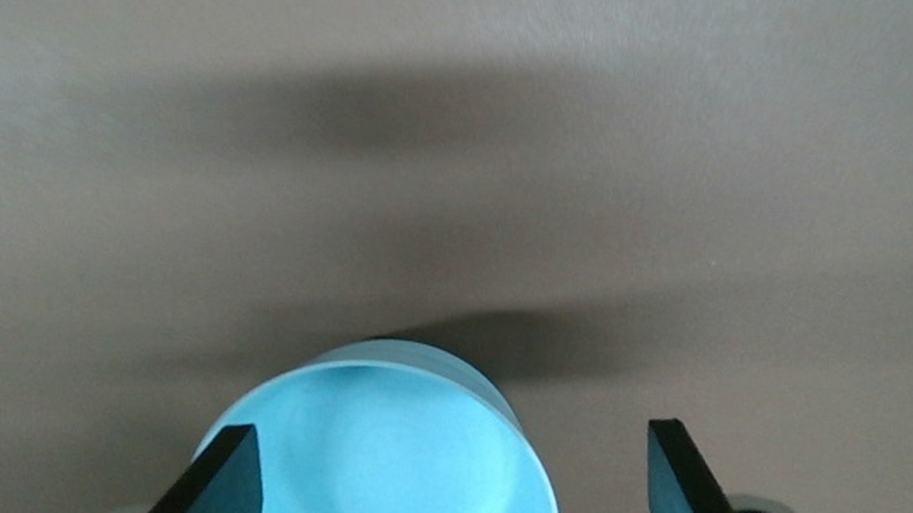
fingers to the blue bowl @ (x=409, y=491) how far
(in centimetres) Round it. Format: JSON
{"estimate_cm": 10}

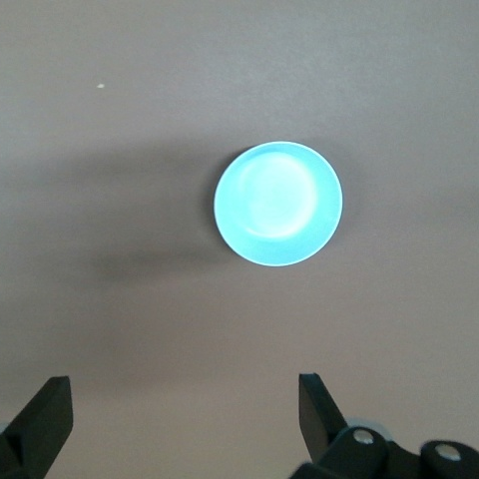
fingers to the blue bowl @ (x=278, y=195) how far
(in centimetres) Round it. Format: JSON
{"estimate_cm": 27}

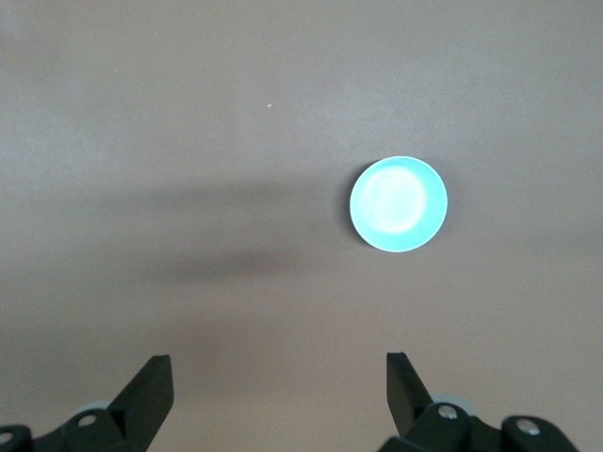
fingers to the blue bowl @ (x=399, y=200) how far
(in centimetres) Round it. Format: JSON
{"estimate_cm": 36}

